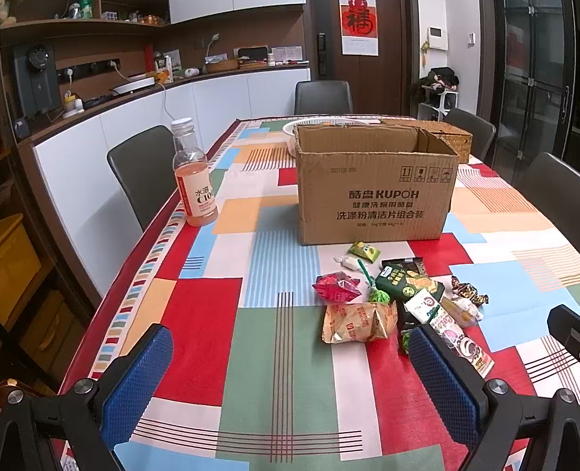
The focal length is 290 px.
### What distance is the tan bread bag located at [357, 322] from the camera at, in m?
approximately 0.27 m

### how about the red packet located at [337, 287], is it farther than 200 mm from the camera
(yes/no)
yes

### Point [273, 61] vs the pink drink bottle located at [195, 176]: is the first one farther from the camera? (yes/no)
yes

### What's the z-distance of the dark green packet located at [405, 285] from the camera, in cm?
approximately 32 cm

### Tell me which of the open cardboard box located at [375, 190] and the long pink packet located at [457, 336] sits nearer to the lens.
the long pink packet

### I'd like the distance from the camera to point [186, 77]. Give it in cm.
approximately 185 cm

